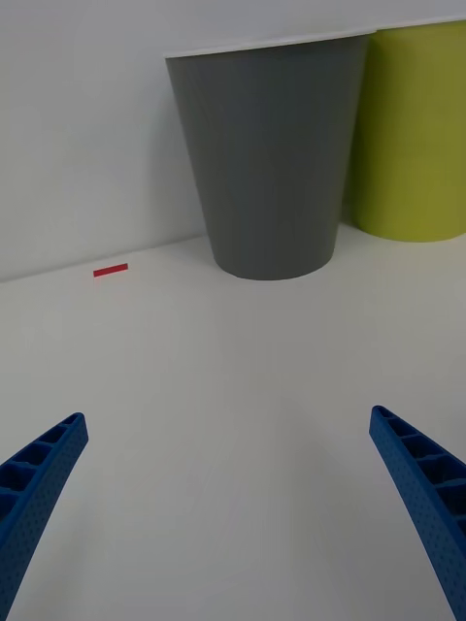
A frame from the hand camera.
Tell me the distance from the viewpoint to the gray bin located at (266, 160). Report lengths in centimetres.
=> ~35.6 cm
Find the depth of the light green bin located at (413, 130). Report lengths in centimetres.
=> ~40.8 cm
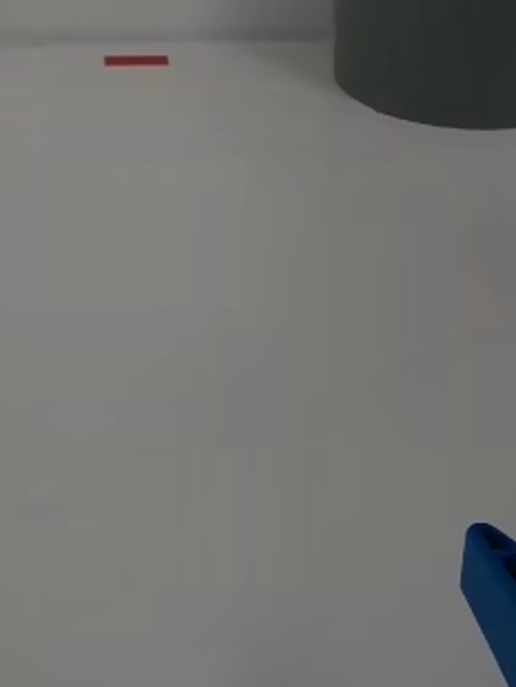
Tell me the distance from the viewpoint to point (149, 27). Report lengths in centimetres.
=> ~63.0 cm
Find the depth of point (226, 103). Report lengths in centimetres.
=> ~55.3 cm
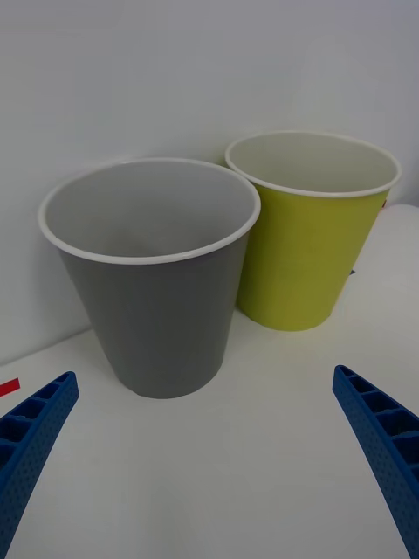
Tell me the distance from the viewpoint to the light green bin located at (302, 254). Report lengths in centimetres.
=> ~40.2 cm
Find the depth of the gray bin located at (166, 306). Report lengths in centimetres.
=> ~30.0 cm
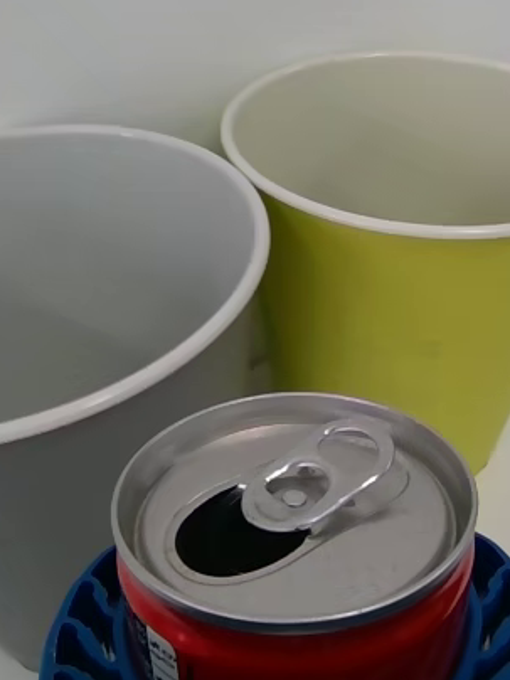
Tell me the distance from the viewpoint to point (460, 255). Report lengths in centimetres.
=> ~26.6 cm
Find the depth of point (26, 372). Report lengths in centimetres.
=> ~40.3 cm
